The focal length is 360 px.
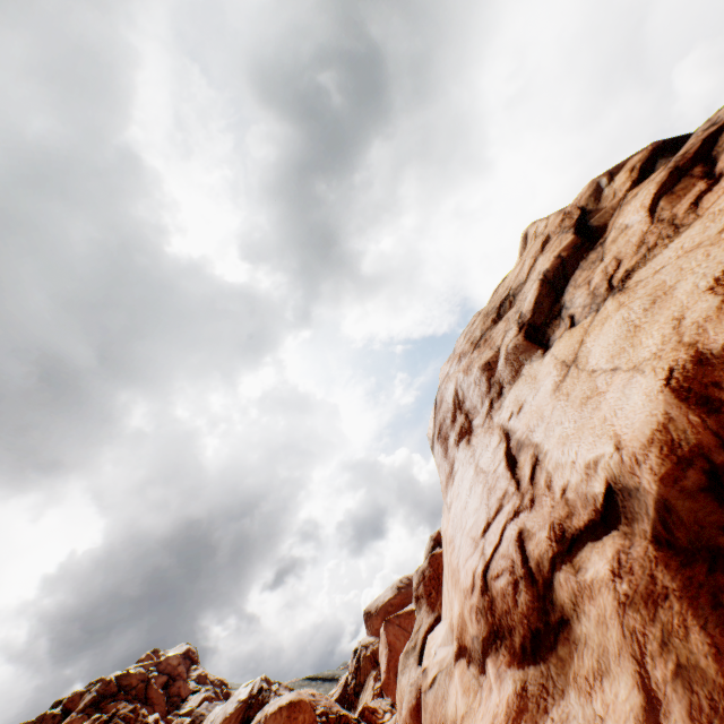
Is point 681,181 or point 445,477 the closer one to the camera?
point 681,181

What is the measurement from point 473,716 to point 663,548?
4.61 m

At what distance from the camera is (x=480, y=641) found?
6578mm

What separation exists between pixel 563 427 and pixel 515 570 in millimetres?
2562

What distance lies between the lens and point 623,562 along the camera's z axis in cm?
441

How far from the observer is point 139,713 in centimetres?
3941

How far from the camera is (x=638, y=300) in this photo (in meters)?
5.67

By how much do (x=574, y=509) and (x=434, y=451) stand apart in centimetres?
819

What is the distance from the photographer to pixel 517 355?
973cm

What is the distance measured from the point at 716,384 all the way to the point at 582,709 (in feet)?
14.0

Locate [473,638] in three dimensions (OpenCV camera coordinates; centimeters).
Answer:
(216, 535, 700)

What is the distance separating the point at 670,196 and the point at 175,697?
371ft

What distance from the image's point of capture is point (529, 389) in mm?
8586

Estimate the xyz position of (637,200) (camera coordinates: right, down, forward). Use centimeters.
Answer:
(573, -336, 754)

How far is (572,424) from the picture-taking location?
6074 mm

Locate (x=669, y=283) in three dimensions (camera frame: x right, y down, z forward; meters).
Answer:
(4.45, -1.14, 5.24)

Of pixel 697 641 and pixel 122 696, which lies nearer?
pixel 697 641

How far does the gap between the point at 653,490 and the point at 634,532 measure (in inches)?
28.3

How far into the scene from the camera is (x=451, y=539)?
9469 mm

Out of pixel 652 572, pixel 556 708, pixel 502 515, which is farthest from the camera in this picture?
pixel 502 515

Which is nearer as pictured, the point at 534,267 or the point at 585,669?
the point at 585,669

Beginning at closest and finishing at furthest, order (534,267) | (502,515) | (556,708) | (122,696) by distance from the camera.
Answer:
(556,708) → (502,515) → (534,267) → (122,696)

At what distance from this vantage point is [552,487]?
20.0 feet
